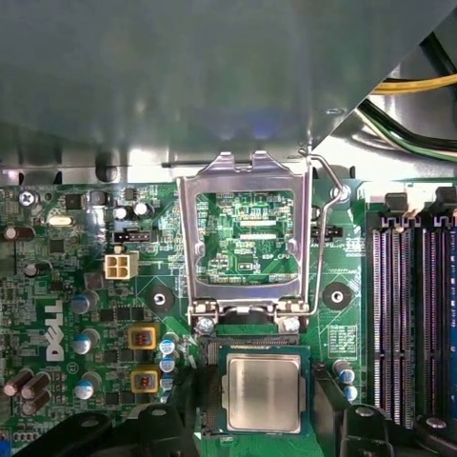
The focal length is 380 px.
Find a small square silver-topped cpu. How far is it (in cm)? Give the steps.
Position in the image: (263, 385)
Opposite edges: (223, 392), (303, 394)
Span in pixels = sqrt((303 - 223)**2 + (394 - 392)**2) = 80 px
True span ~ 3.3 cm
Depth = focal length * true span / span in pixels = 380 * 3.3 / 80 = 15.7 cm
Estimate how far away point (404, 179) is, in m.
0.165
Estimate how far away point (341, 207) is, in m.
0.159
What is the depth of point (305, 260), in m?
0.144
